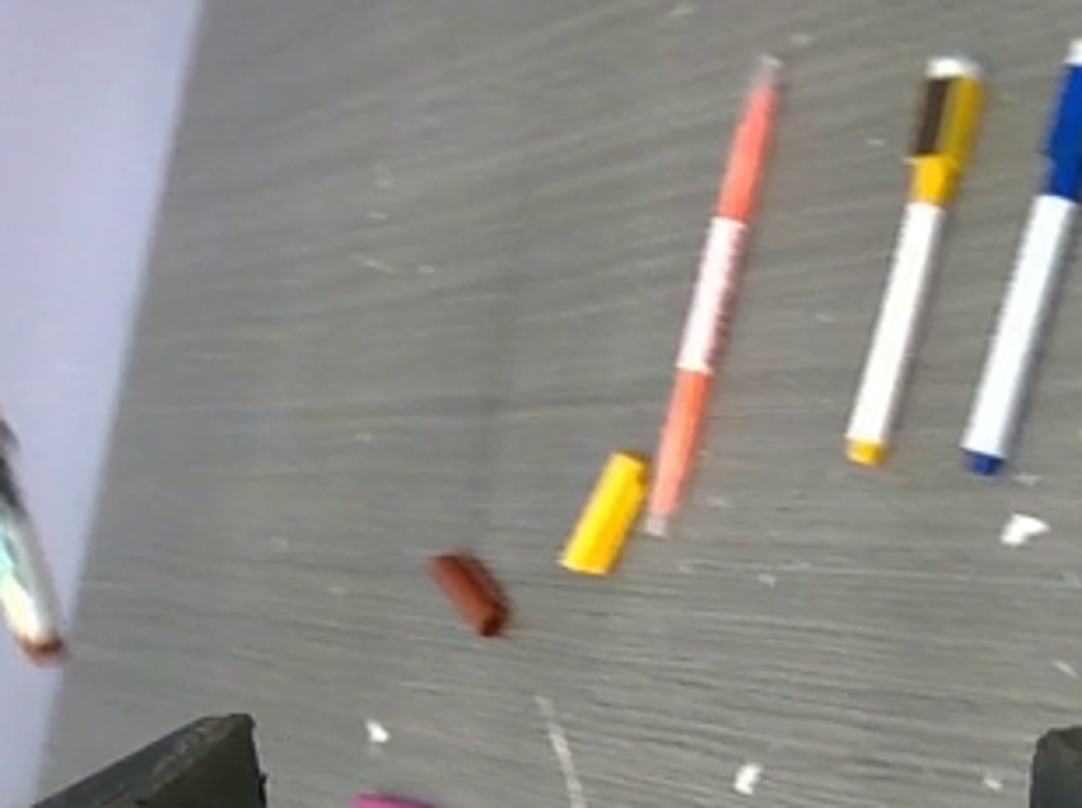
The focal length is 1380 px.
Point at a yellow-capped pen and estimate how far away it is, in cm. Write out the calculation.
Position in the image: (954, 82)
Edge pixels: (872, 461), (961, 62)
Size in pixels = √((961 − 872)² + (461 − 62)²) = 409 px
Actual size ≈ 11.0 cm
Distance from the camera = focal length × actual size ÷ size in pixels = 1380 × 11.0 ÷ 409 = 37.1 cm
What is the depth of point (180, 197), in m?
0.75
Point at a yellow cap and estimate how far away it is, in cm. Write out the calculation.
Position in the image: (604, 519)
Edge pixels: (582, 572), (637, 455)
Size in pixels = √((637 − 582)² + (572 − 455)²) = 129 px
Actual size ≈ 4.2 cm
Distance from the camera = focal length × actual size ÷ size in pixels = 1380 × 4.2 ÷ 129 = 44.9 cm
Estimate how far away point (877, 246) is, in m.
0.39
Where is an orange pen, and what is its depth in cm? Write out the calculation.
Position in the image: (744, 162)
Edge pixels: (654, 534), (773, 56)
Size in pixels = √((773 − 654)² + (534 − 56)²) = 493 px
Actual size ≈ 15.5 cm
Distance from the camera = focal length × actual size ÷ size in pixels = 1380 × 15.5 ÷ 493 = 43.4 cm
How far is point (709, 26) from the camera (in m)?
0.46
